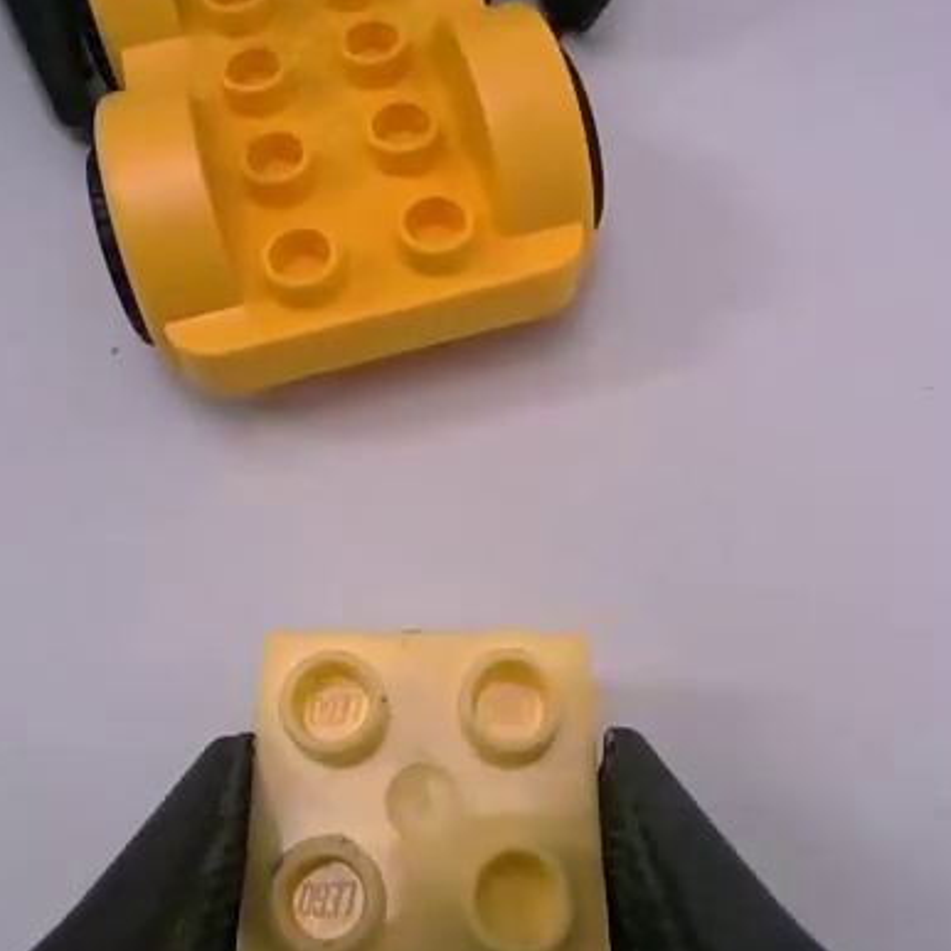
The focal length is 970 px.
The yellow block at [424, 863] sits 11 millimeters from the gripper's fingertips.
